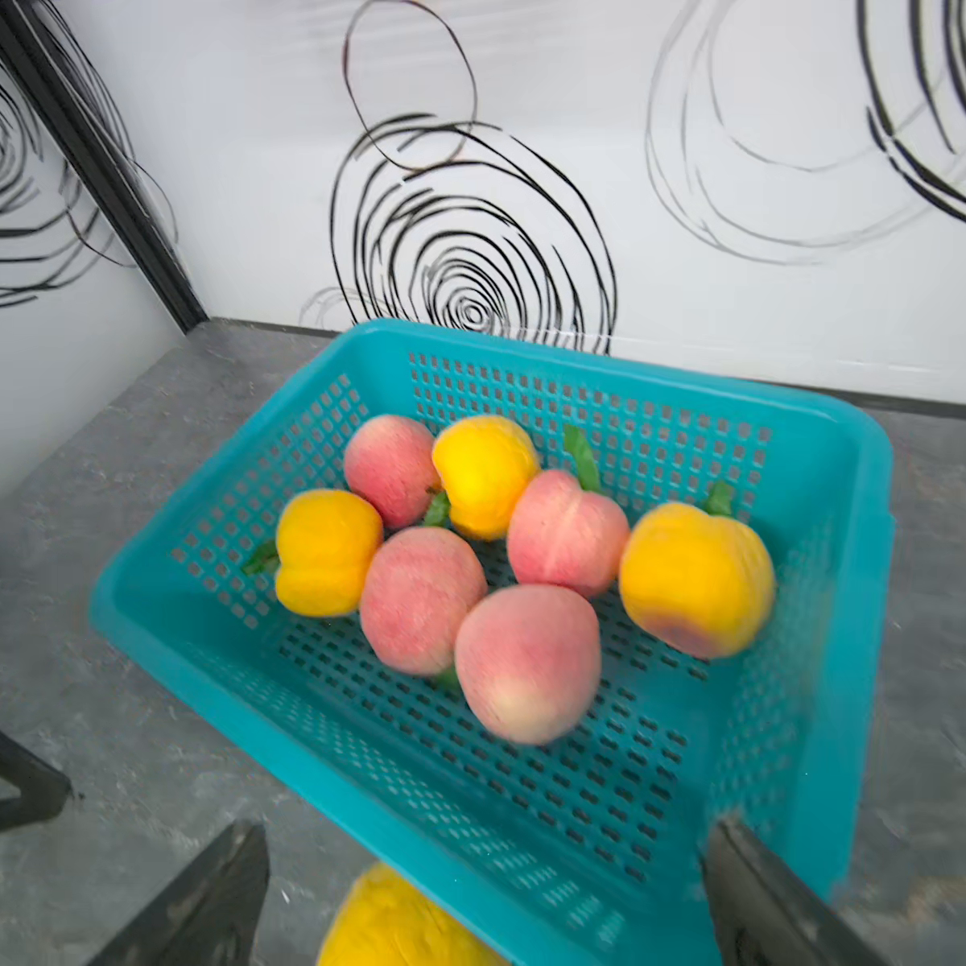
Q: Is the x-value of the pink peach seen at (x=392, y=474) larger than that of the green leaf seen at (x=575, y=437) in the image?
Options: yes | no
A: no
Q: Swiping the green leaf toward the gripper: right or left, from the camera's view?
Options: right | left
A: left
Q: Which of the pink-red fuzzy toy peach seen at (x=526, y=649) or the pink peach seen at (x=392, y=474) survives longer if the picture is cropped downward from its top?
Options: the pink-red fuzzy toy peach | the pink peach
A: the pink-red fuzzy toy peach
